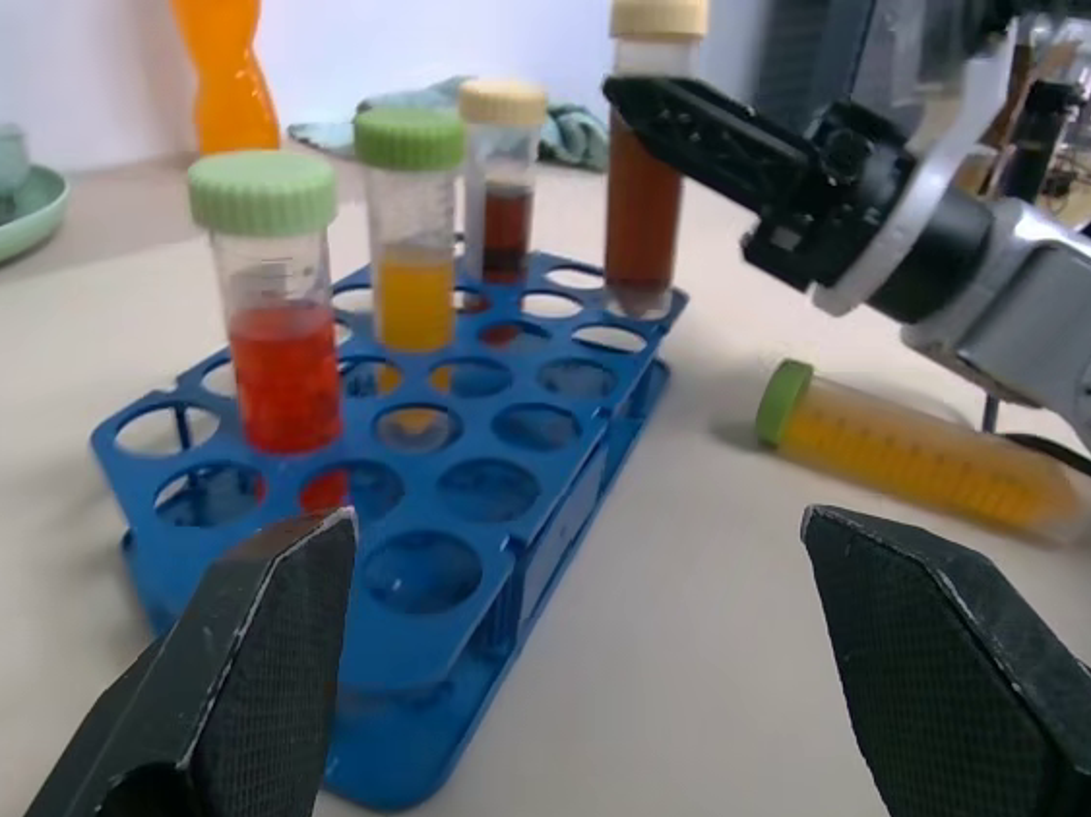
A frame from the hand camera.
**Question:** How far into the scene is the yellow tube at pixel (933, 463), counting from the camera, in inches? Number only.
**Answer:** 11

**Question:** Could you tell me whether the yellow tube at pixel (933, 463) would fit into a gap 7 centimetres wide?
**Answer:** Yep

